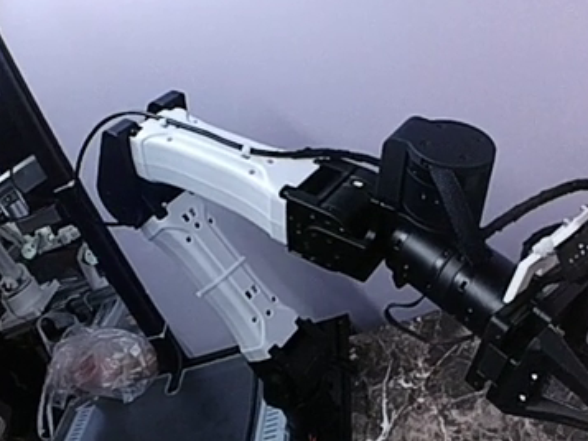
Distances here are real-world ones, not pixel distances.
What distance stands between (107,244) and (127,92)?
0.23 meters

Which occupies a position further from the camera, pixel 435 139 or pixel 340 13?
pixel 340 13

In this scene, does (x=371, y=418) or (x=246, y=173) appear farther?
(x=371, y=418)

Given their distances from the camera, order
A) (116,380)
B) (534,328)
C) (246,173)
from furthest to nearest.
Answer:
(116,380)
(246,173)
(534,328)

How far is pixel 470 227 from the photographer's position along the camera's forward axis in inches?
13.48

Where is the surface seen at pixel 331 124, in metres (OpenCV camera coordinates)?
(0.049, -0.125, 0.725)

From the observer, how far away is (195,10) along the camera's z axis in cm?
66.6

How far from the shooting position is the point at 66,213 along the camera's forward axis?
0.81 m

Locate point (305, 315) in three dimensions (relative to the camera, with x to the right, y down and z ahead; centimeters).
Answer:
(1.8, 14.8, 87.5)

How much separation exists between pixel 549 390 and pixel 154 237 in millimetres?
411

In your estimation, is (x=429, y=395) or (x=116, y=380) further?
(x=116, y=380)

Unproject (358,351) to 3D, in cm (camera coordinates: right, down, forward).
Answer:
(9.1, 18.4, 77.7)

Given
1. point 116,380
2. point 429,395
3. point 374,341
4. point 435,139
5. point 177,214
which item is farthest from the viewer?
point 116,380

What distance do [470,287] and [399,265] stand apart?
0.06m

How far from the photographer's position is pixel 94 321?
116.5 cm

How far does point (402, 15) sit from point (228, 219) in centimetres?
36.6

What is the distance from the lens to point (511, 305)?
32.1 cm

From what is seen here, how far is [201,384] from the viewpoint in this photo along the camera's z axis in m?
0.84

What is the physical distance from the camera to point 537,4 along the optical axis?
0.64 meters

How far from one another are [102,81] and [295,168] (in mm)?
392

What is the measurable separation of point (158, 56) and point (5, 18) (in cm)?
22.8

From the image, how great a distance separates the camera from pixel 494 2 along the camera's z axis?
2.108ft

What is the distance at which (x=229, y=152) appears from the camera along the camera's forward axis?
46.6 centimetres
